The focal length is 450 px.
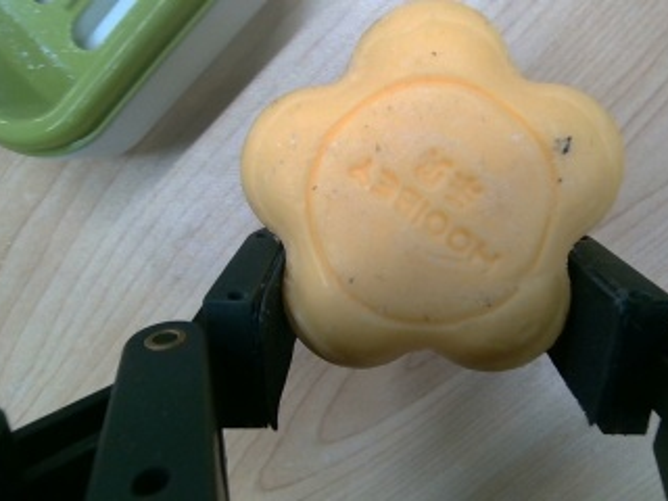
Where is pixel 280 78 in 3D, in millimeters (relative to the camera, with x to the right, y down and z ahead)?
(-15, -50, 134)

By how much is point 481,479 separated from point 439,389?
35 mm

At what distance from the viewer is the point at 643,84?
0.383 feet

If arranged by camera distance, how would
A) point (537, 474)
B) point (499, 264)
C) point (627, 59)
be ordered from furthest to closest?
point (537, 474) > point (627, 59) > point (499, 264)

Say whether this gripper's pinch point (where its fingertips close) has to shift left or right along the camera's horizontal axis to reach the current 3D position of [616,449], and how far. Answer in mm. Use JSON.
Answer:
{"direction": "right", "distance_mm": 71}

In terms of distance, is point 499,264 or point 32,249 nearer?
point 499,264

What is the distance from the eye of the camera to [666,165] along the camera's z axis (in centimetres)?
12.0

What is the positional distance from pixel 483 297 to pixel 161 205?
0.378 feet

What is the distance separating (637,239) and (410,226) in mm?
102

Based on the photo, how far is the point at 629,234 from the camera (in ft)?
0.410

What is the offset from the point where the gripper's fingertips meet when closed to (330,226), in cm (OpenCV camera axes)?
(-1.9, -0.5, -4.8)

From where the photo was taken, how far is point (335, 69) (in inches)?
5.13

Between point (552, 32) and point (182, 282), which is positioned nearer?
point (552, 32)

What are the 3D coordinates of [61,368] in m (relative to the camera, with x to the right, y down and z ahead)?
(-0.093, 0.041, 0.163)

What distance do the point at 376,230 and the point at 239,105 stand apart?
0.305 ft

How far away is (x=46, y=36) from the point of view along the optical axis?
0.131 metres

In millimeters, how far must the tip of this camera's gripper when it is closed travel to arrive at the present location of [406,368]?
48

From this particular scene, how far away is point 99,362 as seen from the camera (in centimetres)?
16.0

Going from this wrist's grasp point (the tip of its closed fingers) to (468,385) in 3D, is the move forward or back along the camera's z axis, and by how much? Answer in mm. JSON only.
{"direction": "forward", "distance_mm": 30}

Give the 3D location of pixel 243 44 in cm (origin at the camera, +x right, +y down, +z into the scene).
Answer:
(-2.6, -6.0, 13.4)

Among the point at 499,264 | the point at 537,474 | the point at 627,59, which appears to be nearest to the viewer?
the point at 499,264

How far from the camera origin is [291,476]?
0.513 ft

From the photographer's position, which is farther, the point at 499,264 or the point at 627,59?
the point at 627,59

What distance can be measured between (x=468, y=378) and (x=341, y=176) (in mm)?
103

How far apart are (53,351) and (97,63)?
4.16 inches

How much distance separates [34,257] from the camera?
0.517ft

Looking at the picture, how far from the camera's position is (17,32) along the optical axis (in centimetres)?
12.9
